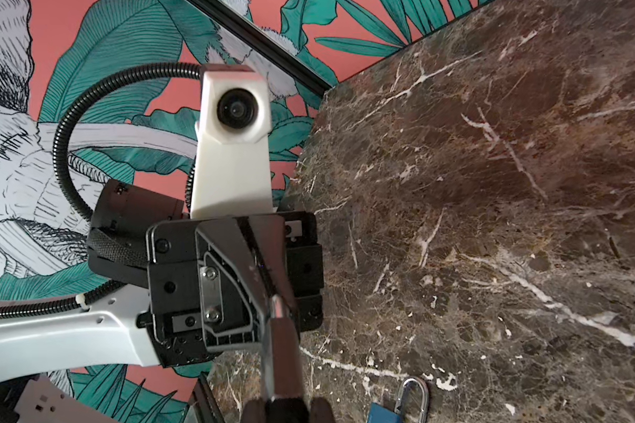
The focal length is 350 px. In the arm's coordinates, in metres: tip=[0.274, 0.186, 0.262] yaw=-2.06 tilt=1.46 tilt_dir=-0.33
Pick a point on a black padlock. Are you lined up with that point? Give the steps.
Black padlock: pixel (285, 422)
Spot straight below the gripper: below the picture
Error right in the picture ≈ 0.008 m
Error up in the picture ≈ -0.004 m
Picture right, in the arm's axes = (cos(yaw), sin(yaw)) = (cos(-2.06), sin(-2.06)) = (-0.470, -0.883)
Picture up, in the arm's axes = (-sin(yaw), cos(yaw)) = (0.883, -0.470)
Move = error right × picture right + error up × picture up = 0.008 × (-0.470, -0.883) + (-0.004) × (0.883, -0.470) = (-0.007, -0.005) m
Goal = tip + move = (0.274, 0.186) + (-0.007, -0.005) = (0.267, 0.181) m
Length of the move = √((-0.007)² + (-0.005)²) = 0.009 m
Lined up (within 0.02 m)? 0.009 < 0.02, so yes
